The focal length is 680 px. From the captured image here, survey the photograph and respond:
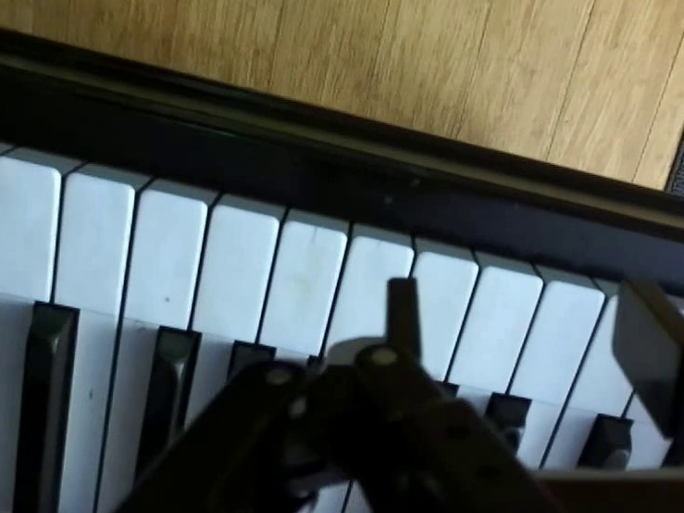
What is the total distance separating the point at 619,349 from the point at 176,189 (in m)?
0.151

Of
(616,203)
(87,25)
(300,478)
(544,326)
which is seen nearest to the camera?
(300,478)

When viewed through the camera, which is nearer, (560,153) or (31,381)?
(31,381)

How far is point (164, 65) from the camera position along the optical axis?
3.211 feet

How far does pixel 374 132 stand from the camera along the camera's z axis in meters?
0.280

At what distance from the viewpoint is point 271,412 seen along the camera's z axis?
10.9cm

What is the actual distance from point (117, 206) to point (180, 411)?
0.078m

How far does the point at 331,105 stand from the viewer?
0.956 meters

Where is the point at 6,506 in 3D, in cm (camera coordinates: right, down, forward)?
(-12.9, 9.7, 27.5)

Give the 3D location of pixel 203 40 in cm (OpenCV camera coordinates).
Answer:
(-19.3, -30.4, 96.4)

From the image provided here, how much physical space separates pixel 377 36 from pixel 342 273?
74.5 cm

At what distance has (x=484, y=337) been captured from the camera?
24.1 cm

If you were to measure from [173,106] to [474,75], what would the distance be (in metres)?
0.731

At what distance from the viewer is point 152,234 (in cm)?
23.4

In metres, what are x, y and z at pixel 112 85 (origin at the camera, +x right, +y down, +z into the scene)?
(-0.083, -0.062, 0.252)

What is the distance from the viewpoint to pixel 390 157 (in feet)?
0.810

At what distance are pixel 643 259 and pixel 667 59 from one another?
77.6 centimetres

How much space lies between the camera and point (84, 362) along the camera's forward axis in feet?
0.828

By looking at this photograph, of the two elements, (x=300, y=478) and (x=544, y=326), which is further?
(x=544, y=326)

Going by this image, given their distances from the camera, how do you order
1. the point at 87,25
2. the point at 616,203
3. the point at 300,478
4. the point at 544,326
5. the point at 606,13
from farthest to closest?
1. the point at 87,25
2. the point at 606,13
3. the point at 616,203
4. the point at 544,326
5. the point at 300,478

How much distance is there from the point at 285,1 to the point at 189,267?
30.44 inches

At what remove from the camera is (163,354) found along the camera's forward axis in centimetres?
24.3

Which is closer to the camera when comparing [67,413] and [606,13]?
[67,413]
